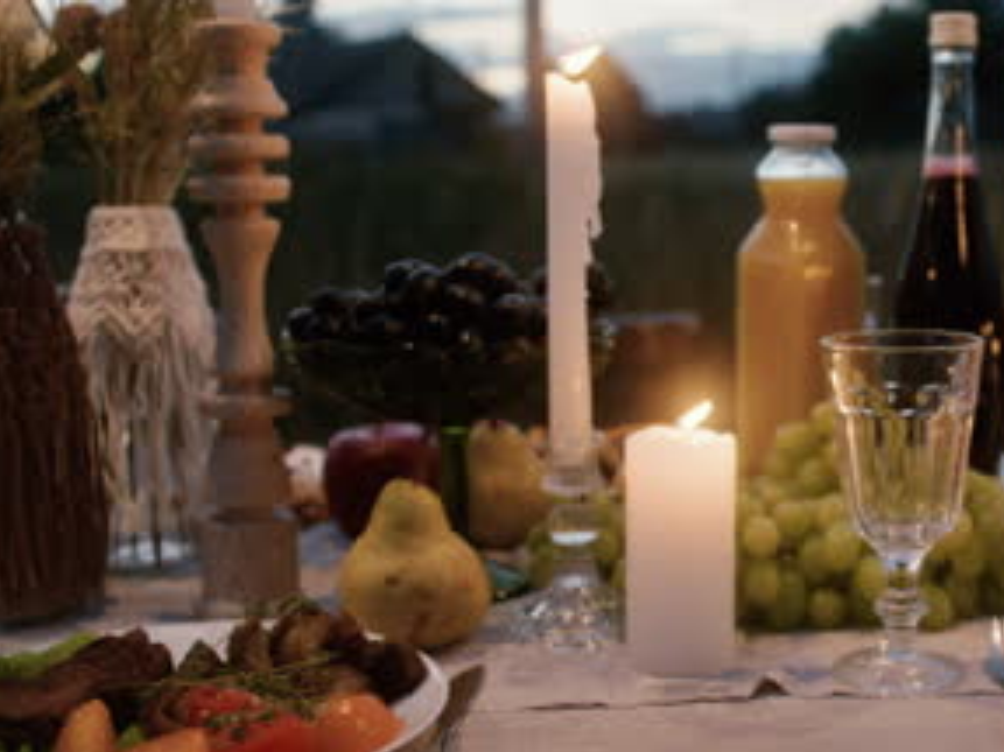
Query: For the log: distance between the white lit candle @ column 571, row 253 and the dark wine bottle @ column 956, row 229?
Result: 356 millimeters
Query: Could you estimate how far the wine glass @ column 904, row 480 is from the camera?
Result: 1081 millimeters
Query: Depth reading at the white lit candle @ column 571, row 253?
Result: 1117 millimeters
